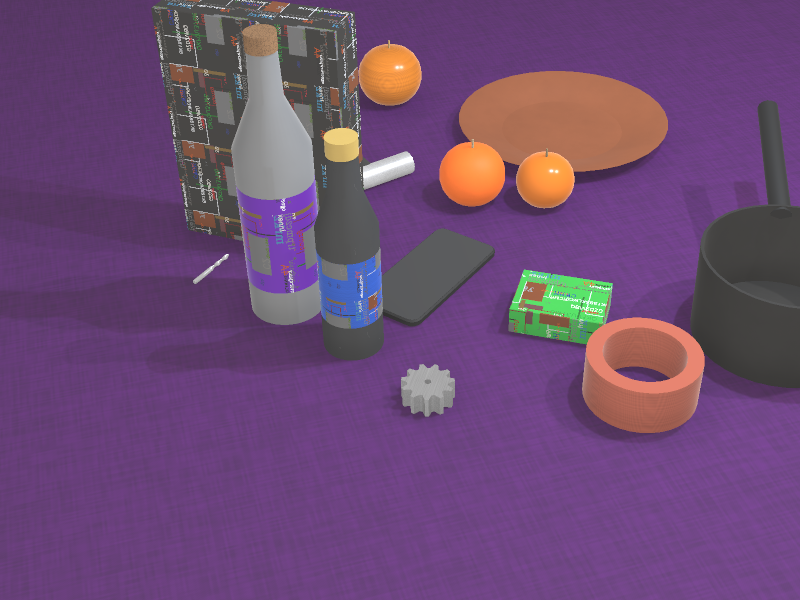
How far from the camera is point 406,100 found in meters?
1.50

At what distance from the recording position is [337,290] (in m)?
1.05

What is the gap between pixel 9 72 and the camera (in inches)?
63.82

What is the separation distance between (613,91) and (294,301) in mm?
601

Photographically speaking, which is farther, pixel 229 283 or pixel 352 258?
pixel 229 283

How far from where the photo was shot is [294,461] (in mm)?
996

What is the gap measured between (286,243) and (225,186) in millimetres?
177

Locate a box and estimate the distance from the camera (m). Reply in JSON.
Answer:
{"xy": [559, 306], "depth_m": 1.114}

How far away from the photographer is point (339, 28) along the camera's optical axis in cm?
107.8

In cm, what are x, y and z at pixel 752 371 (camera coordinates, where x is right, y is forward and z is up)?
(32.9, 105.8, -6.7)

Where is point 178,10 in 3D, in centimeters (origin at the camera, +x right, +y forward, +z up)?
(-21.9, 111.8, 28.6)

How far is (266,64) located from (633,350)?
1.414ft

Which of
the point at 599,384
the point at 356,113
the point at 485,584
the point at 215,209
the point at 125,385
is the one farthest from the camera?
the point at 215,209

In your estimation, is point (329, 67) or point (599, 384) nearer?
point (599, 384)

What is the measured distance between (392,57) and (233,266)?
40.0 centimetres

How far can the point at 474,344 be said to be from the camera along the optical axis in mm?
1117

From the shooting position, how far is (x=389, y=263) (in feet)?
4.03

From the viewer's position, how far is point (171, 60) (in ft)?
3.79
